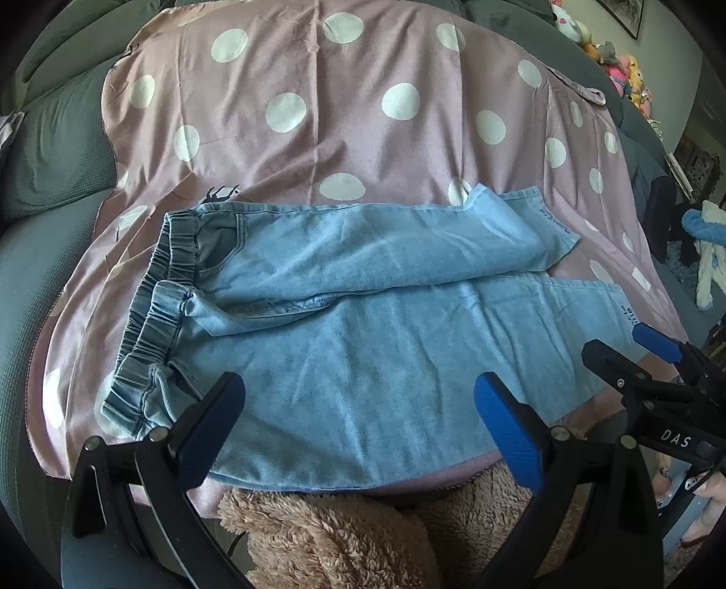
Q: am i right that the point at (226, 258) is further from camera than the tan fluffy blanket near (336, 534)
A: yes
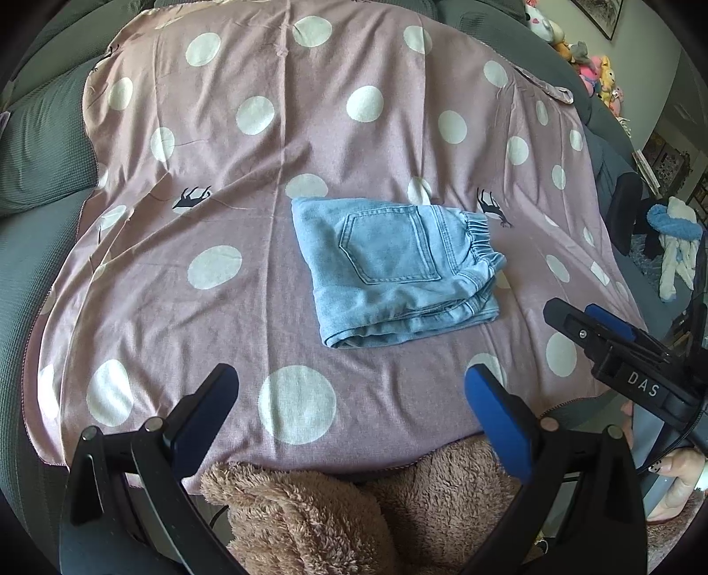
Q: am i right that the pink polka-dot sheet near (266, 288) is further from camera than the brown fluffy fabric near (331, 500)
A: yes
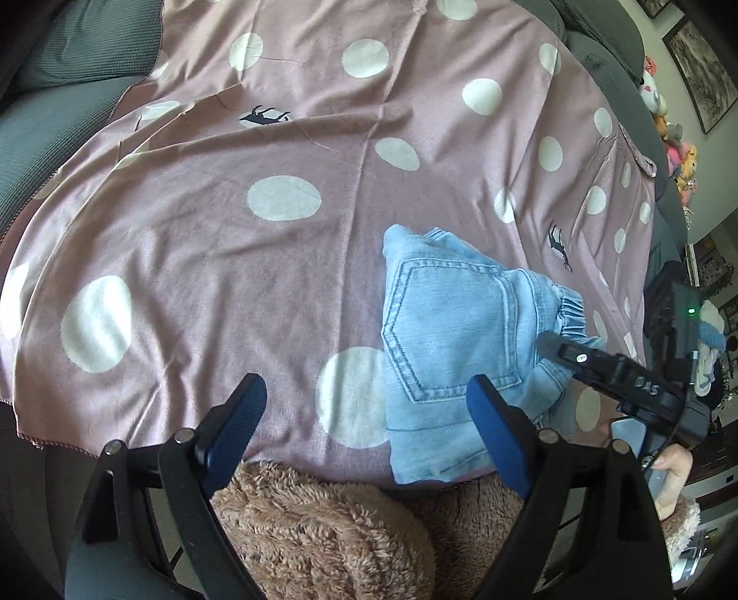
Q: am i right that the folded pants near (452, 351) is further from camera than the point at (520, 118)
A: no
